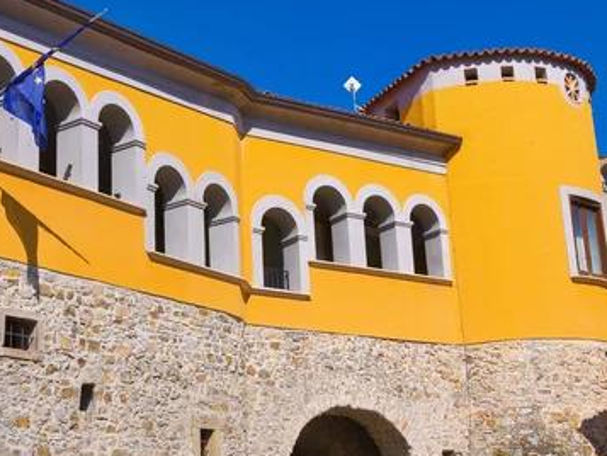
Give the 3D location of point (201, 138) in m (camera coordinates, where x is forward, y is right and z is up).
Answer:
(19.15, -1.78, 1.56)

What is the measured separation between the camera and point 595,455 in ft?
70.0

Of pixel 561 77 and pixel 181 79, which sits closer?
pixel 181 79

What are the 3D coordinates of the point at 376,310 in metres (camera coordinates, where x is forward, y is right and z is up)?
(21.20, 1.41, -1.59)

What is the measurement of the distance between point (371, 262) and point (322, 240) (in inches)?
60.8

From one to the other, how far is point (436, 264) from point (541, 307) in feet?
7.56

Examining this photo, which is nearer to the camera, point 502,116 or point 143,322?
point 143,322

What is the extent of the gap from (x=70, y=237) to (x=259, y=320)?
15.1ft

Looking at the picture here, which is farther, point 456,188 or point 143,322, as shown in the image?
point 456,188

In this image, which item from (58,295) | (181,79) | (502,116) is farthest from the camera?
(502,116)

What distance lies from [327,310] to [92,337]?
5764 mm

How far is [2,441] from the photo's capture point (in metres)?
14.2

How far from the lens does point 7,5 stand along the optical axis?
52.7 feet

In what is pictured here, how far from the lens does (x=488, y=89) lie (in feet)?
76.6

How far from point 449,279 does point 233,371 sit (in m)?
6.17

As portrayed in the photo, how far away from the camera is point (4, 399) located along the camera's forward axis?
14.4 m

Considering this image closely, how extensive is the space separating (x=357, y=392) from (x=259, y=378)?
2.28 meters

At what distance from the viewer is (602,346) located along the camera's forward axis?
73.4ft

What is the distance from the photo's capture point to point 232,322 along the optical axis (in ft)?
60.8

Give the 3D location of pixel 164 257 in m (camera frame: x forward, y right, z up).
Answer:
(17.36, -2.21, -0.47)

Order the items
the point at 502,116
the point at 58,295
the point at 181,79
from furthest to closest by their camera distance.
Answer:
the point at 502,116
the point at 181,79
the point at 58,295

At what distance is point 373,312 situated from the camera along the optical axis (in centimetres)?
2115

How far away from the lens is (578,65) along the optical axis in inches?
952
